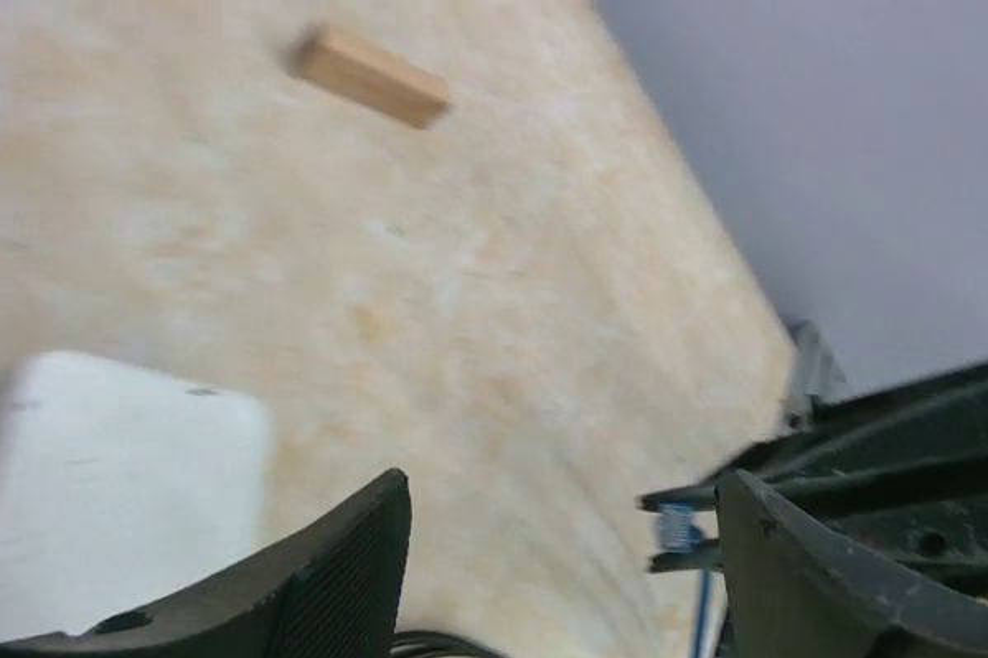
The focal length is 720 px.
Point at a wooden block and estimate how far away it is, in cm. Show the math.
Position in the image: (357, 70)
Endpoints: (307, 45), (444, 111)
Size in pixels = sqrt((444 - 307)^2 + (111 - 45)^2) = 152 px
Physical size ≈ 7.4 cm
Depth = focal length * physical size / size in pixels = 720 * 7.4 / 152 = 35.1 cm
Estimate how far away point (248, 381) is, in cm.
25.9
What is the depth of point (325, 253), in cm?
30.5
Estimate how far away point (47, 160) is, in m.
0.230
